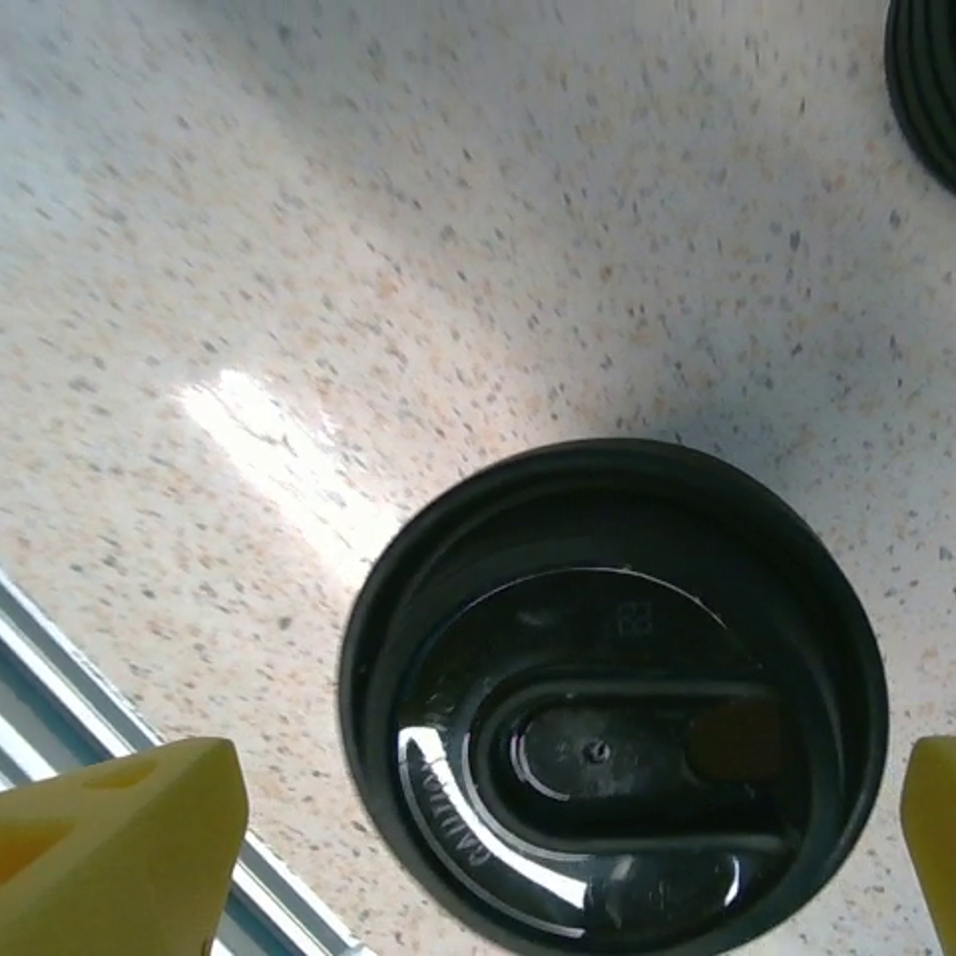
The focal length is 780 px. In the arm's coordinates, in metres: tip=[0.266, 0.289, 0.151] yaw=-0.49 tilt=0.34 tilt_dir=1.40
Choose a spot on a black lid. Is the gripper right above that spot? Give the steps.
Black lid: at (616, 688)
Where the gripper would land: (587, 704)
Offset right in the picture: about 0.004 m
Offset up in the picture: about 0.003 m
Picture right, in the arm's axes = (cos(yaw), sin(yaw)) = (cos(-0.49), sin(-0.49)) = (0.882, -0.471)
Picture up, in the arm's axes = (-sin(yaw), cos(yaw)) = (0.471, 0.882)
Move = offset right * picture right + offset up * picture up = 0.004 * (0.882, -0.471) + 0.003 * (0.471, 0.882) = (0.005, 0.001) m
New position = tip + move = (0.266, 0.289) + (0.005, 0.001) = (0.271, 0.290) m
Length of the move = sqrt(0.005^2 + 0.001^2) = 0.005 m
Lined up (within 0.02 m)? 0.005 < 0.02, so yes
